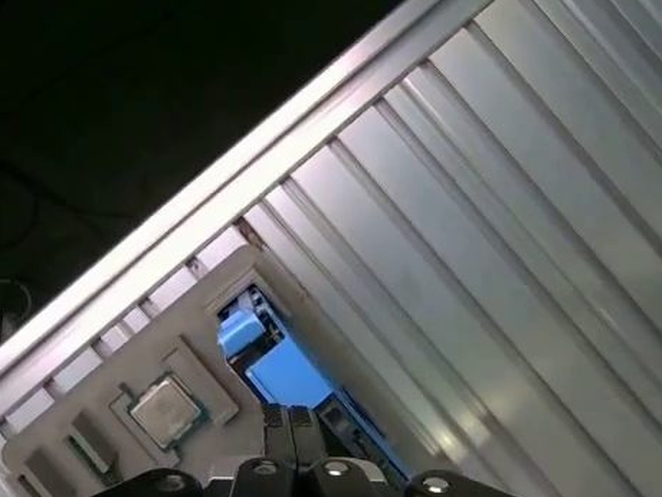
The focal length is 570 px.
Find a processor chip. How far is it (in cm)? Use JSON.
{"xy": [166, 409], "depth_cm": 34.1}
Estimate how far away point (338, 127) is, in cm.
36.9
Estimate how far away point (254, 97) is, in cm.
120.5
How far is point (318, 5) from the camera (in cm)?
121.5
